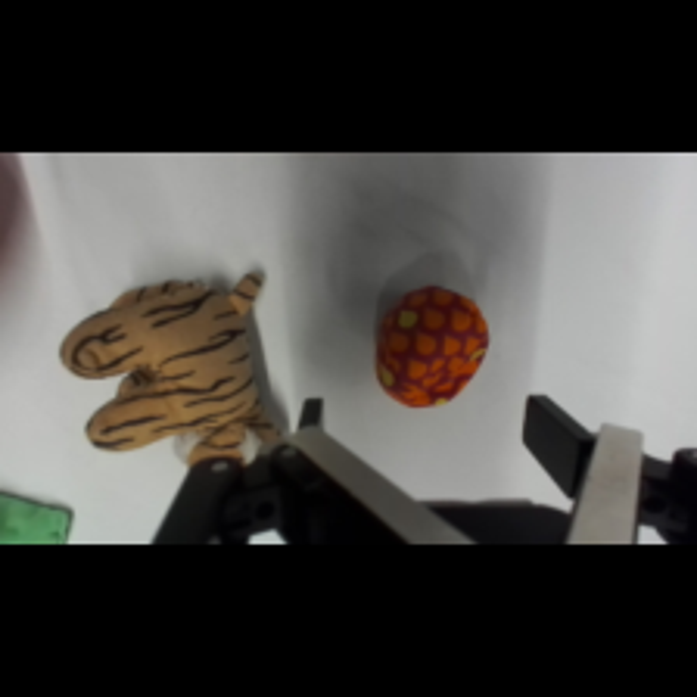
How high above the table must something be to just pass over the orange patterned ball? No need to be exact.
2 inches.
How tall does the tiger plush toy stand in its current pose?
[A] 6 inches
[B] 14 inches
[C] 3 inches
[C] 3 inches
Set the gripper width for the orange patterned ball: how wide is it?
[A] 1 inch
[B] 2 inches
[B] 2 inches
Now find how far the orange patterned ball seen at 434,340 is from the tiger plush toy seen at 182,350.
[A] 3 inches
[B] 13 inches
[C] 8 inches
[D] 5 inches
[D] 5 inches
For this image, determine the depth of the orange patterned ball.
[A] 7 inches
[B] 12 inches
[A] 7 inches
